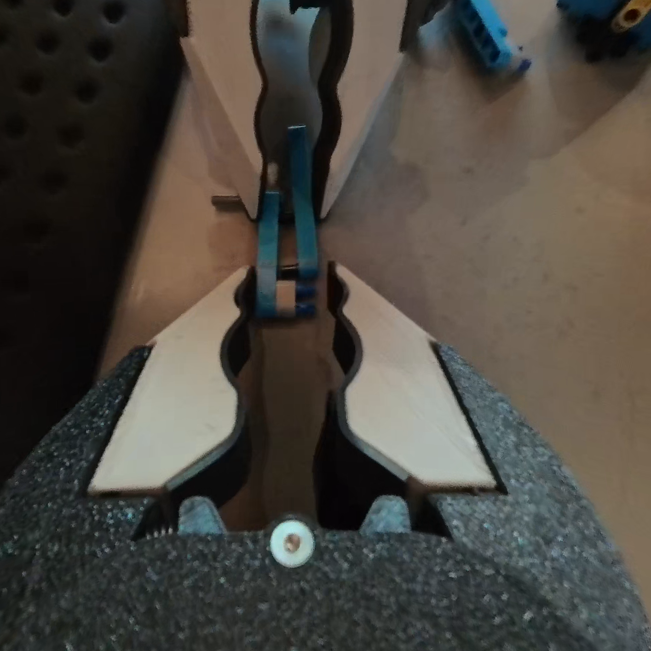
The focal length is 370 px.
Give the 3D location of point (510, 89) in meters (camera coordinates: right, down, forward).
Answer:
(0.086, -0.113, 0.178)

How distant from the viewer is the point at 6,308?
0.418 feet

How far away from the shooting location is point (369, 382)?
0.085 metres

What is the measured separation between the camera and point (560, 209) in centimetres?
16.7

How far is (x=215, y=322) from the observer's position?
0.099 metres

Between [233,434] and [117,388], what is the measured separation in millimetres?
30

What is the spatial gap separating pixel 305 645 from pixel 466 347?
127 millimetres

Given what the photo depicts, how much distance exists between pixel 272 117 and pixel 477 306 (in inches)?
4.99

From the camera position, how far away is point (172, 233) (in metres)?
0.156

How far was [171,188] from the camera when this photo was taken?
0.160 meters

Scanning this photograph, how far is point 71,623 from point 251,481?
9.9 cm

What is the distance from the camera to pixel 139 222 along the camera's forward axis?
156 mm

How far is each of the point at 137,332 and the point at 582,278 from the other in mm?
185

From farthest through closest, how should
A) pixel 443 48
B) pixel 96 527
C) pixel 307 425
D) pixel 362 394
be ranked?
pixel 443 48 → pixel 307 425 → pixel 362 394 → pixel 96 527

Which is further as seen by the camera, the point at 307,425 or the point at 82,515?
the point at 307,425

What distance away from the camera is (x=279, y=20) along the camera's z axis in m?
0.179

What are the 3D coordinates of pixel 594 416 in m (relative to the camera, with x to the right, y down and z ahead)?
(0.100, 0.033, 0.151)

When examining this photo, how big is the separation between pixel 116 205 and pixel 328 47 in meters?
0.106

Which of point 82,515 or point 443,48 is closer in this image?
point 82,515

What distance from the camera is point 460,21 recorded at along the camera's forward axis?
7.22 inches

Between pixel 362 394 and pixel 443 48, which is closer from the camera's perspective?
pixel 362 394

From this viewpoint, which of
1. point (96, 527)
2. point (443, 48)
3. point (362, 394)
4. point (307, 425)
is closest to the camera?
point (96, 527)

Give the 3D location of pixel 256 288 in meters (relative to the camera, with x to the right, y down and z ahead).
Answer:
(-0.029, -0.015, 0.145)
